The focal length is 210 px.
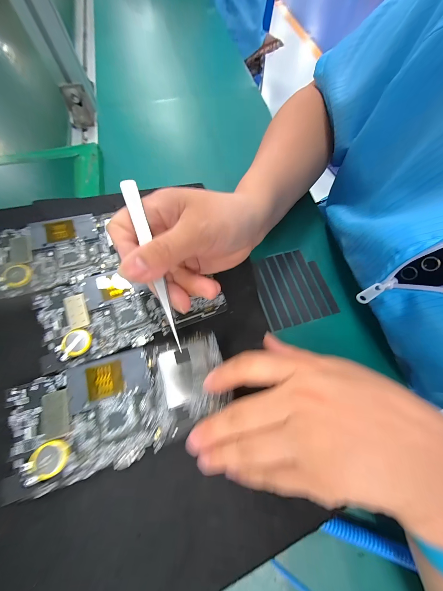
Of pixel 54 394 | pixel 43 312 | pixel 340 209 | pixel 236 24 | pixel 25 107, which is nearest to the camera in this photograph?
pixel 54 394

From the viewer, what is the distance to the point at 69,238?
8.11 inches

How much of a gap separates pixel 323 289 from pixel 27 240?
0.315 metres

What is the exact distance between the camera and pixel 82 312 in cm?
18.0

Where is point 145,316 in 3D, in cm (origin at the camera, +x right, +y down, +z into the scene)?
(-6.9, 1.9, 19.1)

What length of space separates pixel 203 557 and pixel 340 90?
15.84 inches

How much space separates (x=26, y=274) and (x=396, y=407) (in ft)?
0.951

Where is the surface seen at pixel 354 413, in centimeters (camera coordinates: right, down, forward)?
(7.1, 6.3, 11.3)

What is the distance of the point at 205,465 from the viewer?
0.150m

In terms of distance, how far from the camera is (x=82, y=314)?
17.9 cm

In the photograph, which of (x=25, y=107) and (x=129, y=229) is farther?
(x=25, y=107)

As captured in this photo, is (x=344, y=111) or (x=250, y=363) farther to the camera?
(x=344, y=111)

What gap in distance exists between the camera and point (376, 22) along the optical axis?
7.36 inches

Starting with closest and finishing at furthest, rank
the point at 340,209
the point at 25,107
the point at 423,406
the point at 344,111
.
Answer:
the point at 423,406
the point at 344,111
the point at 340,209
the point at 25,107

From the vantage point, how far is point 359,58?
0.641 feet

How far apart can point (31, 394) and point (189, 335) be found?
0.121 meters

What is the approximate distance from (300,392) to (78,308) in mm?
183

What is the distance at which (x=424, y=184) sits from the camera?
0.549ft

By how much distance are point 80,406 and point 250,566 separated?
15.7 centimetres

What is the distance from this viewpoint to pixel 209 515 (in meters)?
0.147

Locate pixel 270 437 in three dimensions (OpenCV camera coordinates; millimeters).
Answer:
(29, 84, 125)

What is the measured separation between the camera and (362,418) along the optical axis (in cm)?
11.2

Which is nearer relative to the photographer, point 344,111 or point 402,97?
point 402,97
